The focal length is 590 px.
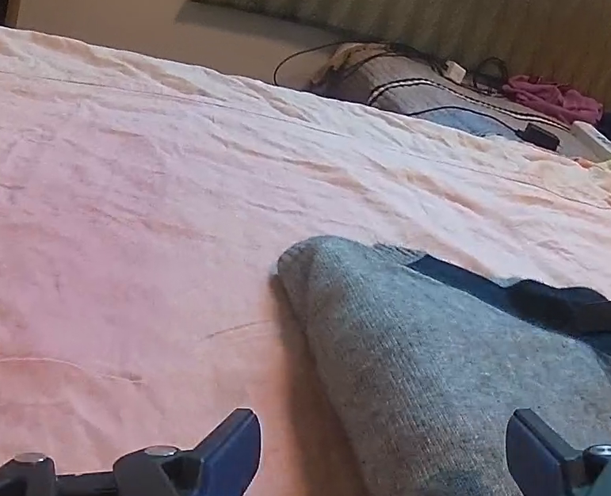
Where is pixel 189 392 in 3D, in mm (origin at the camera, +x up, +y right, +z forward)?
(-59, -49, 239)

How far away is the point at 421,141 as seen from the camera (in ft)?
2.203

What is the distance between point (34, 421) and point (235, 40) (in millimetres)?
1298

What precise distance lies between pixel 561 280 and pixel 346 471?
289mm

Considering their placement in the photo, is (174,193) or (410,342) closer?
(410,342)

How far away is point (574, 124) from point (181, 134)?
3.551 feet

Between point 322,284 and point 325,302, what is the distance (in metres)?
0.014

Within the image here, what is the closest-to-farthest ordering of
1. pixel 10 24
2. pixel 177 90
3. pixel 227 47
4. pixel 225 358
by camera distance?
pixel 225 358, pixel 177 90, pixel 10 24, pixel 227 47

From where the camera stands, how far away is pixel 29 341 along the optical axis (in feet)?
0.763

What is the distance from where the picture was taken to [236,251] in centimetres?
34.6

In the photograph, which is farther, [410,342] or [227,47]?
[227,47]

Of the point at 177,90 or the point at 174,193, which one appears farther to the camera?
the point at 177,90

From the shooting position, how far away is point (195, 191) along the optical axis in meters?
0.398

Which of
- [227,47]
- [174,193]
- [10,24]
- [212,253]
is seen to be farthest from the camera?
[227,47]

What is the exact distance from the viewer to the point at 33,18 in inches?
48.06

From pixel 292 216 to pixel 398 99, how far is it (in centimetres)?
71.9

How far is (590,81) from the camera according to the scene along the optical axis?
5.125 feet

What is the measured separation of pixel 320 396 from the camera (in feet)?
0.846

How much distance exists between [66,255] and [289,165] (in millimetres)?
228

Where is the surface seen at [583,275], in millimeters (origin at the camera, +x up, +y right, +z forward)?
(-21, 227, 450)

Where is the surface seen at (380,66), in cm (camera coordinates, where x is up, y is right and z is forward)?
(38.1, 15.1, 120.0)

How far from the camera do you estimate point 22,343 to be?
0.230m

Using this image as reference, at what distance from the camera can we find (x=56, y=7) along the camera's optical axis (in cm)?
122.3
